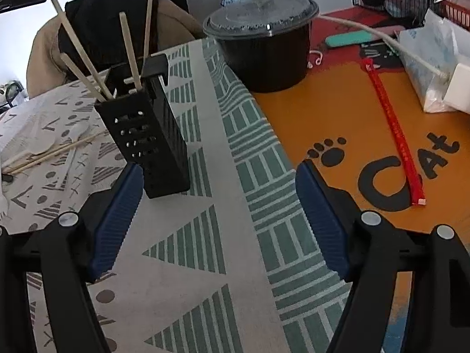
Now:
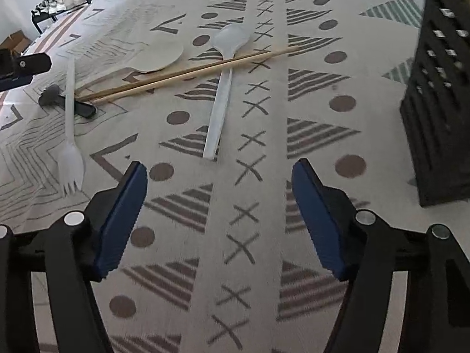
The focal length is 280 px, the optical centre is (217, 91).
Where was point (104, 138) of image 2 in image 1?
[17, 190]
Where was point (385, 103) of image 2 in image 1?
hidden
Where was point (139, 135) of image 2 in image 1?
[34, 186]
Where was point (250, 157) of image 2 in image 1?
[76, 186]
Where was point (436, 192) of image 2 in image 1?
[144, 187]
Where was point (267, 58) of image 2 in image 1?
[92, 138]
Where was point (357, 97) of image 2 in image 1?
hidden
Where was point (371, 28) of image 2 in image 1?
hidden
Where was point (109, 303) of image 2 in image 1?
hidden
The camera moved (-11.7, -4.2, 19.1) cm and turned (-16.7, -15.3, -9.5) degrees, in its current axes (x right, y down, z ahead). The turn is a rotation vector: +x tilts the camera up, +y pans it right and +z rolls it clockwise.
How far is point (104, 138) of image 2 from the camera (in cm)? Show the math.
In image 1: (17, 190)
Lens distortion: too large to triangulate
Depth ~ 21.7 cm
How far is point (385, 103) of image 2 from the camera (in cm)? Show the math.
In image 1: hidden, so can't triangulate
Depth ~ 16.4 cm
